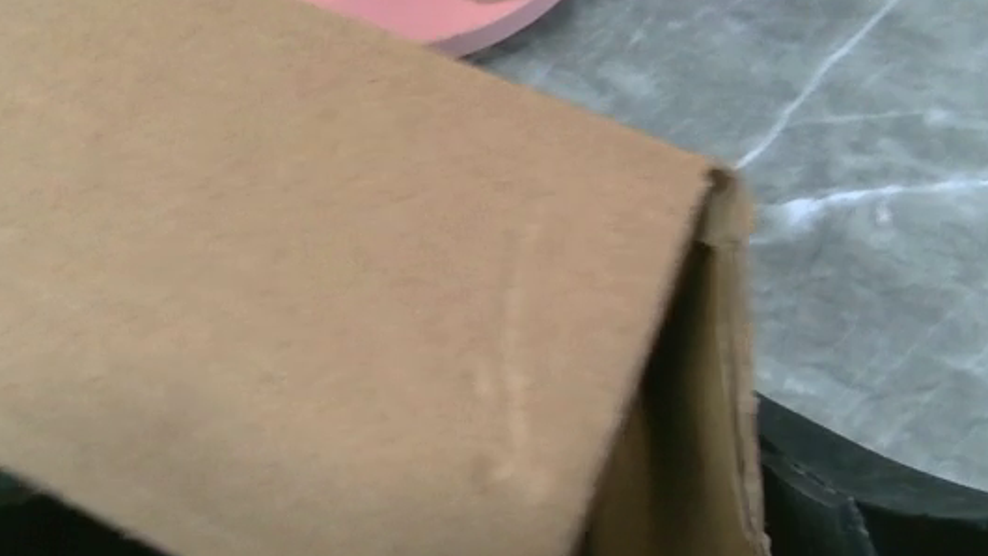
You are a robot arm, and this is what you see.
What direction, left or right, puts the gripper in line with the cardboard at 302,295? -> left
